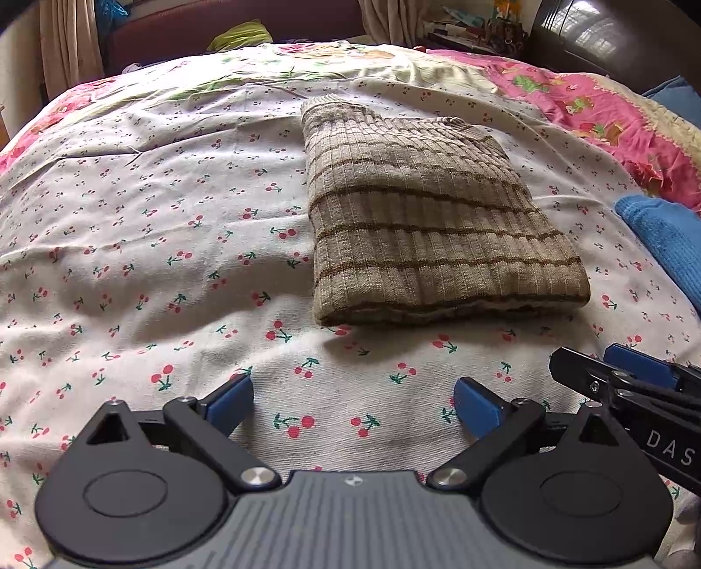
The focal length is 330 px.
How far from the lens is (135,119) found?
0.380 meters

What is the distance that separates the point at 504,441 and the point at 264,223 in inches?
8.63

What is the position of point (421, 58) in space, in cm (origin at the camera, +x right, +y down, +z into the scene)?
(17.6, -62.5, 65.0)

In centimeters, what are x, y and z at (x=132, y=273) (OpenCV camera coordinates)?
(-16.4, -2.2, 20.3)

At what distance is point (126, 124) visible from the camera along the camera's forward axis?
37.4 cm

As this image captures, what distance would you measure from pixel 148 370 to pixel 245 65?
77.5 cm

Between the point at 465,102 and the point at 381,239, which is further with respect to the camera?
the point at 465,102

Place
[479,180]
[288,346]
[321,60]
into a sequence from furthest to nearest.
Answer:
[321,60] > [479,180] > [288,346]

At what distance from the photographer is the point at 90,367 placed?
0.147 m

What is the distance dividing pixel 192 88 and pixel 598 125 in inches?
31.69

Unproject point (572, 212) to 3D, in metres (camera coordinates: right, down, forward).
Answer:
(0.228, -0.093, 0.275)

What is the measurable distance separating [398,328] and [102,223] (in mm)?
296

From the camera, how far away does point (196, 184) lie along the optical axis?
0.275 metres

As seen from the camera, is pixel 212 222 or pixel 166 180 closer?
pixel 212 222

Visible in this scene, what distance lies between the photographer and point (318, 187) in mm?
203

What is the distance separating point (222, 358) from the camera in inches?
6.59

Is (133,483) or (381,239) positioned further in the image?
(381,239)

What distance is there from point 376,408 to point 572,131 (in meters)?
0.651

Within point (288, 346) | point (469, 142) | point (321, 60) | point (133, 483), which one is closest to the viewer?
point (133, 483)

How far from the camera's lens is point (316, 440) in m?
0.136

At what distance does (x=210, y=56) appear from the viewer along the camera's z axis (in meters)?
0.740

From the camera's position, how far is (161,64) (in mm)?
758

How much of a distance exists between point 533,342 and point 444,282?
0.070 m
